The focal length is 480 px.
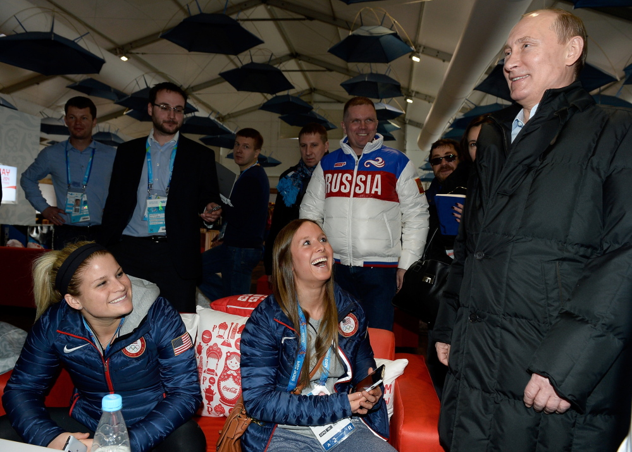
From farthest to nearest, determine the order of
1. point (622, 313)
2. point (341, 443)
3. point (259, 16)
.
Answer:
point (259, 16), point (341, 443), point (622, 313)

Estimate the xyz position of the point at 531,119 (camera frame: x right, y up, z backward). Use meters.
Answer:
(0.54, 0.27, -1.21)

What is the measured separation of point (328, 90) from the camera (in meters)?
19.0

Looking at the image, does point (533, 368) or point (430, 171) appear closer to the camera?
point (533, 368)

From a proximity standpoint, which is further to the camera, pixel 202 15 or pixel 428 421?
pixel 202 15

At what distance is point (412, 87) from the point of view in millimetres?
14414

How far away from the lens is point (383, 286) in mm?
2451

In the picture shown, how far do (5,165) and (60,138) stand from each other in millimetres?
7115

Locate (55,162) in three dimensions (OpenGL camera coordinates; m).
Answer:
(-1.84, 0.45, -3.42)

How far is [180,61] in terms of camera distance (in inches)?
519

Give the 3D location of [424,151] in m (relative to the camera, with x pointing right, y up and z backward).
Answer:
(4.34, 3.00, -19.34)

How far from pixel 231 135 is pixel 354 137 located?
10697 mm

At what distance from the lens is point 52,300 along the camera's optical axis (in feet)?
5.65

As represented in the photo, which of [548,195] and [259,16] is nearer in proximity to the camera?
[548,195]

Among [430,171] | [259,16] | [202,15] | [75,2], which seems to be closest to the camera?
[202,15]

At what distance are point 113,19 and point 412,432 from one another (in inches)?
444

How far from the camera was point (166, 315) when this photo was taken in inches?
67.9

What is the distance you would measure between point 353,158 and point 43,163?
234cm

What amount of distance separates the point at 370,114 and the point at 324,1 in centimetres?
886

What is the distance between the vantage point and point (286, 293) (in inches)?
68.7

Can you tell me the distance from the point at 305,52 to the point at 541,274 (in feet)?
49.9

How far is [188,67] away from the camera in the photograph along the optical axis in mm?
13773

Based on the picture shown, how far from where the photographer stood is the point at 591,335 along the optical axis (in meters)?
1.00
